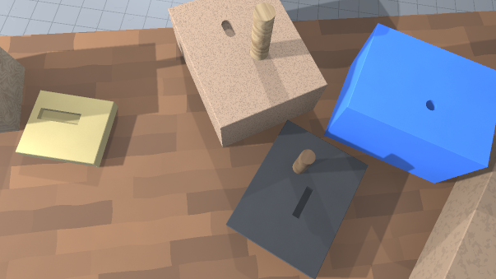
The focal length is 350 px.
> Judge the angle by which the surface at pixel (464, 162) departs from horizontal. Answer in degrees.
approx. 90°
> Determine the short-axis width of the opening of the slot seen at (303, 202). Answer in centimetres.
approx. 0.7 centimeters
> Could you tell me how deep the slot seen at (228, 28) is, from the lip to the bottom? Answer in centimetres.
approx. 0.5 centimeters
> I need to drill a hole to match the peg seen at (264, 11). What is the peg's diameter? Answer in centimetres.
approx. 1.6 centimeters
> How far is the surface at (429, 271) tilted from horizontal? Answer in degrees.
approx. 90°
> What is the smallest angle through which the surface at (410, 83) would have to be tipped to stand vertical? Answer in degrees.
approx. 90°
